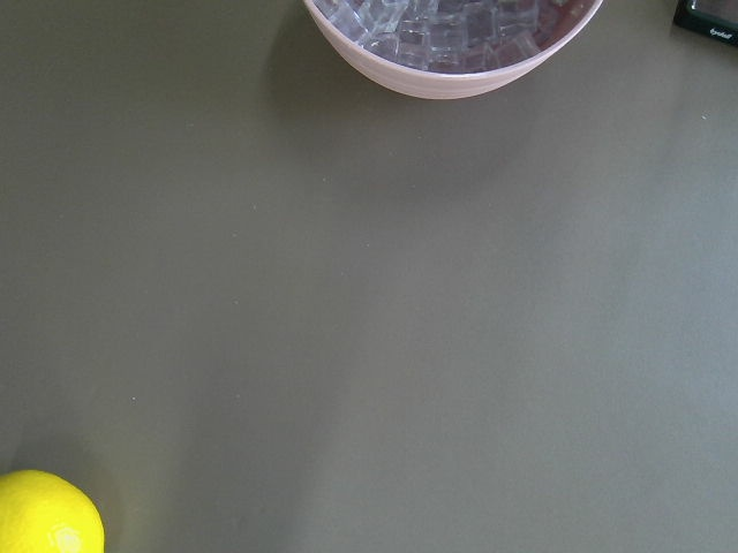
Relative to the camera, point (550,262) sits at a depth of 15.0 inches.
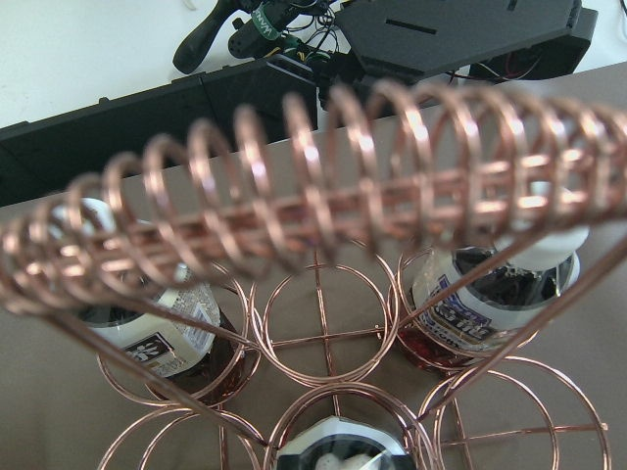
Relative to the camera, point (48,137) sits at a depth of 16.0 inches.
